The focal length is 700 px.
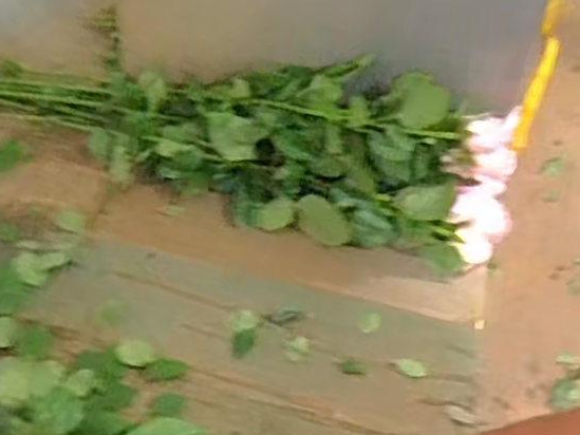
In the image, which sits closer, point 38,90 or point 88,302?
point 88,302

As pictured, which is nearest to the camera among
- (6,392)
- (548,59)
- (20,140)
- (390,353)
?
(6,392)

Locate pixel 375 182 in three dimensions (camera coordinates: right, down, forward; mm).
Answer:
(98, -41, 812)

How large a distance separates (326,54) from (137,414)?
0.50 metres

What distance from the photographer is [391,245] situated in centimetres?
80.3

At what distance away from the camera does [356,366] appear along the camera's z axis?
684 millimetres

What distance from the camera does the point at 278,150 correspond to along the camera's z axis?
82.6 cm

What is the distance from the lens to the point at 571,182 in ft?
6.74

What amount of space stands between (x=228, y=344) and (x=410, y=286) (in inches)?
8.37

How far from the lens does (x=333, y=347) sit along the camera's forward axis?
2.286 ft

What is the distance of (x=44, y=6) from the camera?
115.3cm

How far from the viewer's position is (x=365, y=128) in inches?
31.98

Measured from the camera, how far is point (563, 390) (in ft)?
5.09

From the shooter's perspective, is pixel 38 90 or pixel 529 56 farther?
pixel 38 90

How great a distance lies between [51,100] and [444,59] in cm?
50.4

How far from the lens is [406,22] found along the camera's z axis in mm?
821

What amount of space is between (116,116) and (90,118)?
0.118 feet

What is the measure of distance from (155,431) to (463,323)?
335 millimetres

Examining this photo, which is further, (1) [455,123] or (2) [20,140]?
(2) [20,140]

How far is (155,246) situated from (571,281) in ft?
4.38

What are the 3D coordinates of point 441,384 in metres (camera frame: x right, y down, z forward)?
(0.144, 0.160, 0.680)

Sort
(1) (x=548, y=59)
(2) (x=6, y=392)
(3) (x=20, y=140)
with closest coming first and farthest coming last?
(2) (x=6, y=392) → (1) (x=548, y=59) → (3) (x=20, y=140)

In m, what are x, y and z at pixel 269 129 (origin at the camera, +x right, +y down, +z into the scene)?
(-0.024, -0.104, 0.828)
